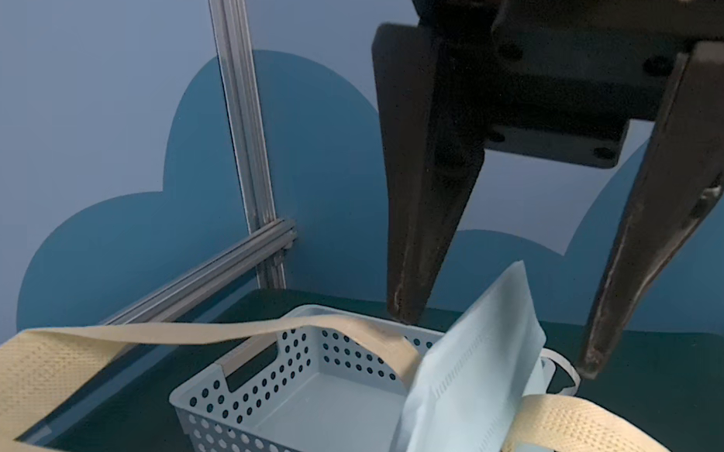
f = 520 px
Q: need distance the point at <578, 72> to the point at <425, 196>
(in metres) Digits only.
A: 0.054
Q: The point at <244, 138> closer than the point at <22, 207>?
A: no
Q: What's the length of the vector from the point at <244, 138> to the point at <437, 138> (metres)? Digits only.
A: 0.672
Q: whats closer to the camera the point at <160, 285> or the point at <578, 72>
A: point at <578, 72>
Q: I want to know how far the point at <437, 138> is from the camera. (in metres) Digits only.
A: 0.165
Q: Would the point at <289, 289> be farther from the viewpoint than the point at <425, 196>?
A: yes
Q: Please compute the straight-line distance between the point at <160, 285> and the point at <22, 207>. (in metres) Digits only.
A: 0.189
